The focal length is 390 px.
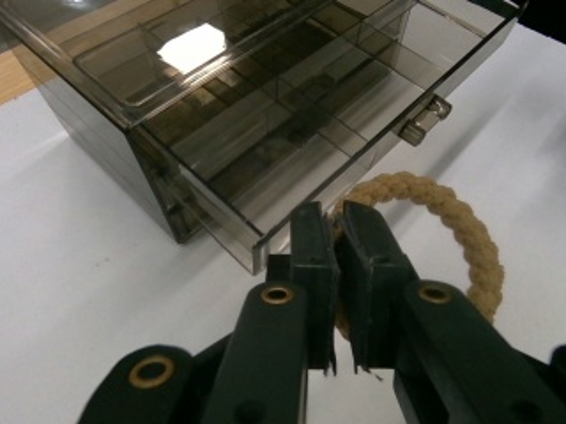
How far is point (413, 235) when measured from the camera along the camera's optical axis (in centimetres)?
25.1

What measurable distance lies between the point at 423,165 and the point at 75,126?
0.776ft

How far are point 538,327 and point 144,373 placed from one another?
0.239 metres

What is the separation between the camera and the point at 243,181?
259mm

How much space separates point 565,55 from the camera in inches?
13.77

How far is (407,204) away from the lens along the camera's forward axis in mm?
264

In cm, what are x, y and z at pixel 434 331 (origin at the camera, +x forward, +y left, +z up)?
(6.1, -2.4, -1.9)

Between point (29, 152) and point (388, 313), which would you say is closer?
point (388, 313)

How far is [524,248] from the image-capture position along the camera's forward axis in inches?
9.72

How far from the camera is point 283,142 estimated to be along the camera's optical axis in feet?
0.890

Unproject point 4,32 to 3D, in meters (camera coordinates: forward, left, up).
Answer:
(0.203, 0.146, 0.094)

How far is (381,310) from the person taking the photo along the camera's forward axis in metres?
0.077

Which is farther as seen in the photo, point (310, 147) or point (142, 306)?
point (310, 147)

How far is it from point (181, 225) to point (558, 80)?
34.4 cm

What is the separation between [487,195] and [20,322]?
30.7 centimetres

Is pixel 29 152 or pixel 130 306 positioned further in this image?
pixel 29 152

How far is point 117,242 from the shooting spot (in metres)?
0.246
